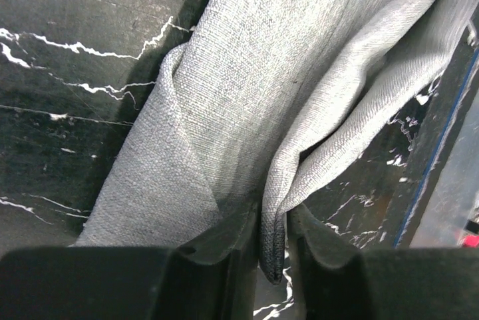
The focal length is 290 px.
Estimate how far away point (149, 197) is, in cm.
11.0
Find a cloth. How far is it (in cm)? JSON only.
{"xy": [263, 90], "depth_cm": 13.3}
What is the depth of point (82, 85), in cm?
9.8
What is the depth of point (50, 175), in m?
0.102
